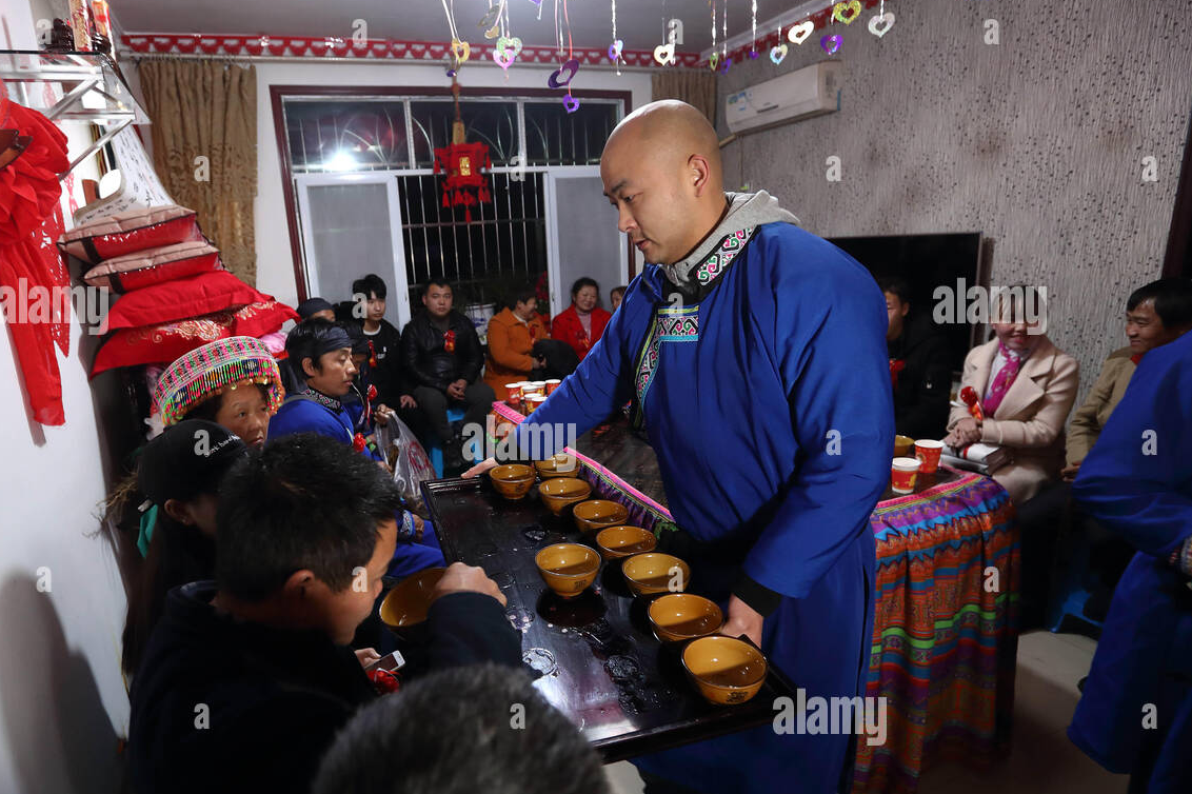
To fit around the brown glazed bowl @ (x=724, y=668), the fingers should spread eleven centimetres.
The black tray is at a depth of one hundred thirteen centimetres.
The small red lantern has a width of twenty-seven centimetres.
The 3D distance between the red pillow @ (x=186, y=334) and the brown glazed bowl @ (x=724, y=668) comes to one hundred fifty-two centimetres.
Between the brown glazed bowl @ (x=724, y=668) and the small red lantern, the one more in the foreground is the brown glazed bowl.
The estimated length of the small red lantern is seventy-one centimetres.
